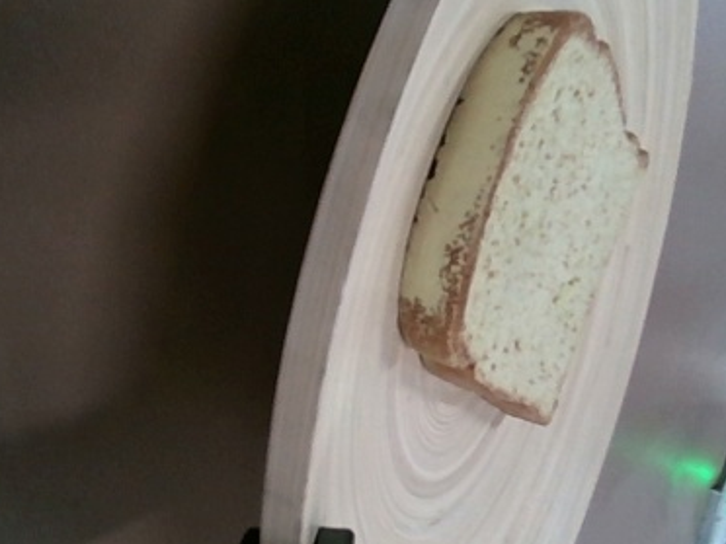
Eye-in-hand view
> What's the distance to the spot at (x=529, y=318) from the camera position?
approximately 0.217 m
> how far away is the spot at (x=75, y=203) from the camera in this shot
approximately 0.148 m
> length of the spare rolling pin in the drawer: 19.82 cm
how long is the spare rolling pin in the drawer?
the spare rolling pin is 19.82 cm long.
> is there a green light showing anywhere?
yes, there's a green glow near the right edge.
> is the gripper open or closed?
it looks open, with a gap between the two black tips at the bottom edge.
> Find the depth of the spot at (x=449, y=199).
approximately 0.178 m
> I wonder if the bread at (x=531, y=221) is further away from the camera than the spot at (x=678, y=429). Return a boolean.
false
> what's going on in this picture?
a thick slice of bread with a brown crust sits on a pale, round wooden-looking board, with a green glow off to the right side.
